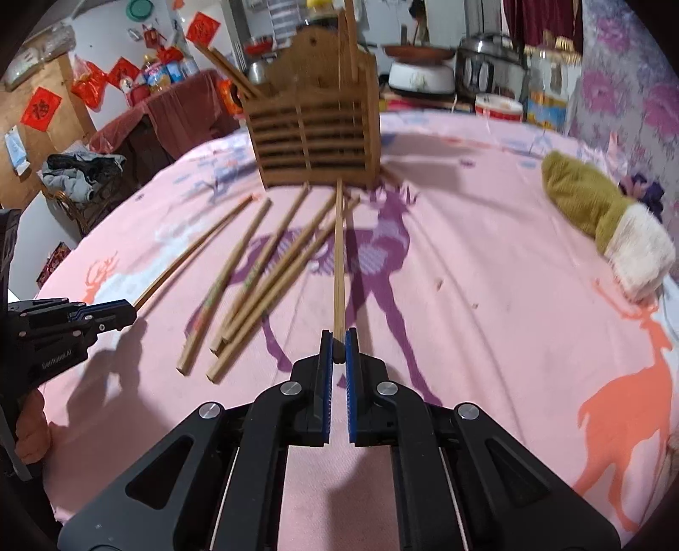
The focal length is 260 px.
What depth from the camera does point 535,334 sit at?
0.419 feet

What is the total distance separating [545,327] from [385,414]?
0.445ft

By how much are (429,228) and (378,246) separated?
0.155 feet

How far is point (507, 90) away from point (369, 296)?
849mm

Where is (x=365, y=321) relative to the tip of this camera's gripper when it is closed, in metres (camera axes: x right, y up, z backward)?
(0.014, 0.005, -0.028)

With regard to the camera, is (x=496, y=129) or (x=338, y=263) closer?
(x=338, y=263)

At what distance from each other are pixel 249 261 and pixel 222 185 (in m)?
0.196

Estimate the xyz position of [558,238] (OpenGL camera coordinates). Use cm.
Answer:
(20.9, 3.1, -18.3)

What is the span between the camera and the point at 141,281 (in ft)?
0.696

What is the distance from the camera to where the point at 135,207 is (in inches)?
14.67

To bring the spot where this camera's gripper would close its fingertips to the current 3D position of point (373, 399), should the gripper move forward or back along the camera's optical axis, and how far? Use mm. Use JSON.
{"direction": "back", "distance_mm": 55}

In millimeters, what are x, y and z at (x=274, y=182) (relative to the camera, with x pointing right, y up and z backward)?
(-81, 110, -304)

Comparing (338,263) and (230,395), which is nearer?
(230,395)

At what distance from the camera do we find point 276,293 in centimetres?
18.1

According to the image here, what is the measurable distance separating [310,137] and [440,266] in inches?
7.52

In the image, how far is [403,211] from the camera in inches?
9.04

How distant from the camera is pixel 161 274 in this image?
20.6 cm

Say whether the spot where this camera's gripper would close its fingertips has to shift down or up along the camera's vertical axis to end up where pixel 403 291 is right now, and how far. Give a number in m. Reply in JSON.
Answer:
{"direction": "up", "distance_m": 0.023}

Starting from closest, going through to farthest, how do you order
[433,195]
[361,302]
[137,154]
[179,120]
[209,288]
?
[361,302], [209,288], [433,195], [179,120], [137,154]

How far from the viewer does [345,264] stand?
0.194 metres

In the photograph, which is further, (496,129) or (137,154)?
(137,154)

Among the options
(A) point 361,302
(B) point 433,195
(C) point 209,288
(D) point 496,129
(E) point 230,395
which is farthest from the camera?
(D) point 496,129

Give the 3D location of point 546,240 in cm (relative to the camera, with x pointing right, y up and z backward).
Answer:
(18.9, 2.8, -18.2)

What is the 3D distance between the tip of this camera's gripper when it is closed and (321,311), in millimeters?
41

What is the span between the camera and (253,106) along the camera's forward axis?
238 millimetres

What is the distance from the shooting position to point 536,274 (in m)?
0.160

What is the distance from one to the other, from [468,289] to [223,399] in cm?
16.9
